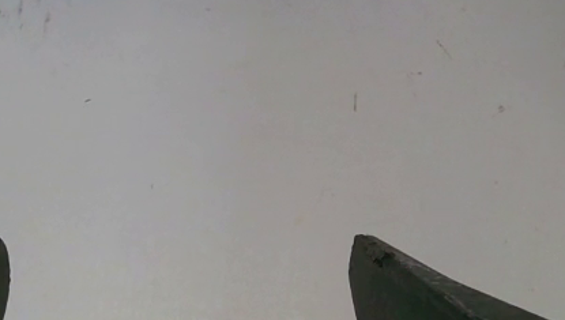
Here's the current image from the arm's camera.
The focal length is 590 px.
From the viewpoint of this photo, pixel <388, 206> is 36.8 cm away.
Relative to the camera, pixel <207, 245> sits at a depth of 32.0 cm.
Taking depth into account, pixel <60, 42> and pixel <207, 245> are 13.3 cm apart.
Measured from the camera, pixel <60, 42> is 27.8 cm away.
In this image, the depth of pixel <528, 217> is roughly 41.5 cm.
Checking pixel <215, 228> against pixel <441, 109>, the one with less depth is pixel <215, 228>.
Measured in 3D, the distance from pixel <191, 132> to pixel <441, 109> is 15.9 cm.
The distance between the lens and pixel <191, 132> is 31.1 cm.
